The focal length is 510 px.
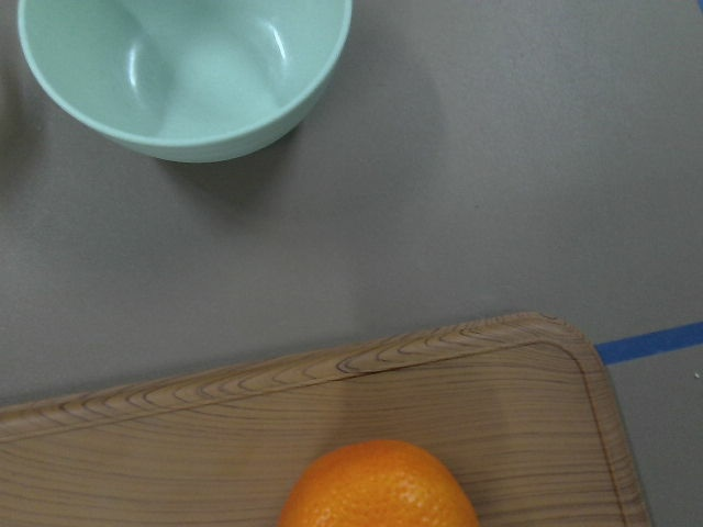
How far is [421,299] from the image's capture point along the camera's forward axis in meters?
0.230

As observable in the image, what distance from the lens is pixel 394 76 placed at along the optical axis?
260mm

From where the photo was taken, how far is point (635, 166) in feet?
0.828

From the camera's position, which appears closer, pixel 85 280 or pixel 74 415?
pixel 74 415

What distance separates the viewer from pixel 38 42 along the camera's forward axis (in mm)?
208

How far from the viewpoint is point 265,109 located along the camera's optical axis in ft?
0.805

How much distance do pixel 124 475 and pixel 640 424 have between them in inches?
8.35

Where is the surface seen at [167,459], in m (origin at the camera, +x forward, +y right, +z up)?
(0.195, -0.071, -0.074)

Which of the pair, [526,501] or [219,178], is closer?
[526,501]

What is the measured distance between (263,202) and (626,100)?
193 millimetres

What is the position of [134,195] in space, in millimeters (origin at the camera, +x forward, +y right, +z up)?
(238, -101, 33)

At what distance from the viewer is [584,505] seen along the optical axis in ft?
0.651

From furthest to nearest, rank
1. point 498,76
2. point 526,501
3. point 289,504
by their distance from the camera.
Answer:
point 498,76 > point 526,501 > point 289,504

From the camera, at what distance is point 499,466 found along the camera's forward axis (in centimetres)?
20.0

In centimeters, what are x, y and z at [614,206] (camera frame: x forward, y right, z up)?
(24.6, 12.6, 2.9)

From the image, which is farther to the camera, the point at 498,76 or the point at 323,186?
the point at 498,76

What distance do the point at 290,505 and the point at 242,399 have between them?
50mm

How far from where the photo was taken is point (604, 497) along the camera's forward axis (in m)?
0.200

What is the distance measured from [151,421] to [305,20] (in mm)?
187

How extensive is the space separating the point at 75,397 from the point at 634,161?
0.276 meters

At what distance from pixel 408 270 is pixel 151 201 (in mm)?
123

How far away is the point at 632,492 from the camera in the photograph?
0.203 meters

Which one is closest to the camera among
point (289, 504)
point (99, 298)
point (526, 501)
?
point (289, 504)
